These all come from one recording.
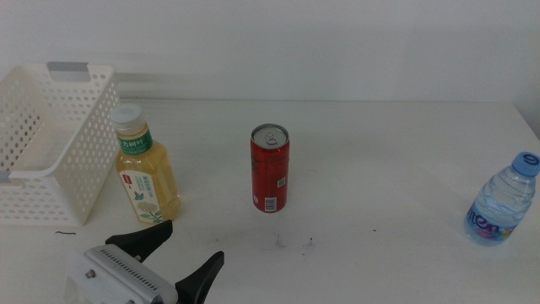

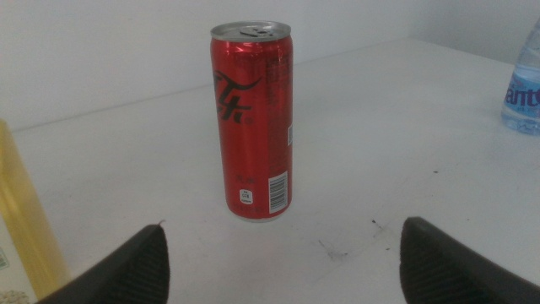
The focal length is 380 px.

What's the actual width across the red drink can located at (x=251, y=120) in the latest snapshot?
2.1 inches

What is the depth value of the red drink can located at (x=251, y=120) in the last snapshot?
10.4 inches

